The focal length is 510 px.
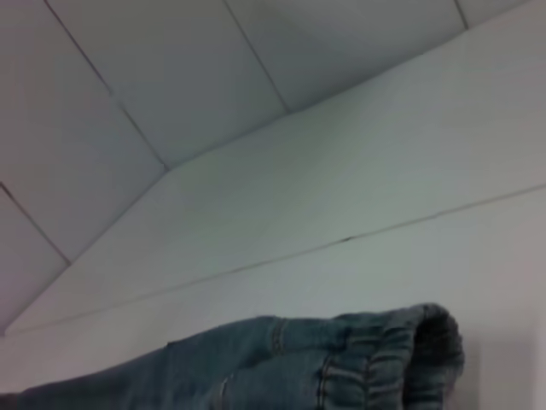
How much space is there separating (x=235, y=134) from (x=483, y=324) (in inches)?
36.17

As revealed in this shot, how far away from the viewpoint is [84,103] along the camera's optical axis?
3.735 ft

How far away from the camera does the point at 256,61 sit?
3.480ft

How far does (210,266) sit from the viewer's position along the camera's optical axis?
2.120ft

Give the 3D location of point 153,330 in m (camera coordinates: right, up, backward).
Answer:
(-0.140, -0.139, -0.580)

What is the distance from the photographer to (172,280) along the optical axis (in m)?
0.675

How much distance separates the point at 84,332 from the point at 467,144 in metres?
0.531

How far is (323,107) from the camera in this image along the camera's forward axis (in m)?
1.035

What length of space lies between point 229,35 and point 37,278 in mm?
600

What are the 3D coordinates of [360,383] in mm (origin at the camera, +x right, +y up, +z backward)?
(41, -89, -261)

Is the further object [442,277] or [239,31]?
[239,31]

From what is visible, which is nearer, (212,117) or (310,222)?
(310,222)

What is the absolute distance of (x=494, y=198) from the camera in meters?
0.438

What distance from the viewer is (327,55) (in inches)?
39.77

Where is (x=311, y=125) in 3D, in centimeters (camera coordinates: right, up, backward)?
(6.3, 15.2, -96.8)

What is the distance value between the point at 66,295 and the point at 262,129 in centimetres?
53.5

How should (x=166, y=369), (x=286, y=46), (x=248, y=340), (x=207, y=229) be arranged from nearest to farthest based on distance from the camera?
1. (x=248, y=340)
2. (x=166, y=369)
3. (x=207, y=229)
4. (x=286, y=46)

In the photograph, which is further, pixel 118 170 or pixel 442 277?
pixel 118 170

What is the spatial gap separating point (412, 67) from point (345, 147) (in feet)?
0.894

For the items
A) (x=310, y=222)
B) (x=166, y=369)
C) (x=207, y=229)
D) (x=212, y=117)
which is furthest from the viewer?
(x=212, y=117)

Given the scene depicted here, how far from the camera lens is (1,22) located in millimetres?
1022

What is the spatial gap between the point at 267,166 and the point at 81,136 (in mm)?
472

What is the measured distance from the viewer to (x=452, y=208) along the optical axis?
45.8cm
